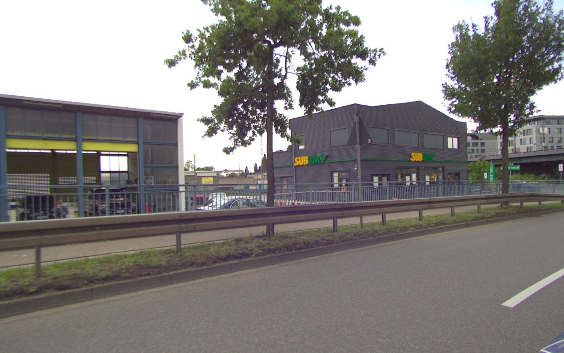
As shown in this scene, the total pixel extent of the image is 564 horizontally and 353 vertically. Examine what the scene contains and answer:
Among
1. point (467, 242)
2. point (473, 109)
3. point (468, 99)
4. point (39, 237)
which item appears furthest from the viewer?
point (468, 99)

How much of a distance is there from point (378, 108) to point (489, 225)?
17.1m

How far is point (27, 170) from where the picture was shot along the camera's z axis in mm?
24544

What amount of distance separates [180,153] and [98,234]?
1702 centimetres

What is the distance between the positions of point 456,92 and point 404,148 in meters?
13.2

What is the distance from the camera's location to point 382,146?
88.9 ft

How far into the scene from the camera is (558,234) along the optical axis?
926 centimetres

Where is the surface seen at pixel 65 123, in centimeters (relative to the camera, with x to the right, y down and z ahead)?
(-1102, -259, 1734)

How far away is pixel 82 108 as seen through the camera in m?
17.8

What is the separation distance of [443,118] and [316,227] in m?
28.4

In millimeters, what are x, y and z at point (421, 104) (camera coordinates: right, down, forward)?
(12183, -6024, 30629)

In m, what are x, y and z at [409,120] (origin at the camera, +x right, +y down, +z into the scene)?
(10.74, -4.55, 29.45)

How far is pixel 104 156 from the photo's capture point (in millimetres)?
27934

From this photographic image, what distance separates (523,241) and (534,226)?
3.14 m

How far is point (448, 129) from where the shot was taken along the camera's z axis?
110 feet

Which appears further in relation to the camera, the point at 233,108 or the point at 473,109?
the point at 473,109

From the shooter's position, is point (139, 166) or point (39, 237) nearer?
point (39, 237)

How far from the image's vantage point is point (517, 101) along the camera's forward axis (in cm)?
1313

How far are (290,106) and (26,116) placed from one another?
576 inches

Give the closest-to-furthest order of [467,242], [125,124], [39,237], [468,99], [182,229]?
[39,237]
[182,229]
[467,242]
[468,99]
[125,124]

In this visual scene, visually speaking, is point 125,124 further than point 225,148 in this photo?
Yes

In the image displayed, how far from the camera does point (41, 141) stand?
54.8ft

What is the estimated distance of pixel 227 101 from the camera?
313 inches
